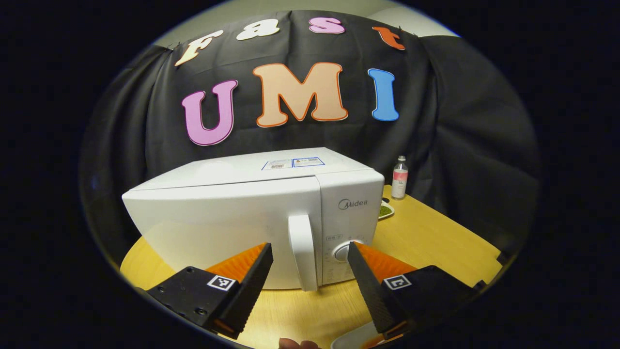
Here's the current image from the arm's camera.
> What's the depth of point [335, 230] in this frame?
Point [335, 230] sits about 0.156 m away.
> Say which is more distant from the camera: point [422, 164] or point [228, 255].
Point [422, 164] is farther.
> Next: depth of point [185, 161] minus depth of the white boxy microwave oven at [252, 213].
Point [185, 161] is 0.400 m farther back.
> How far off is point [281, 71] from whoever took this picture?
Approximately 0.459 m.
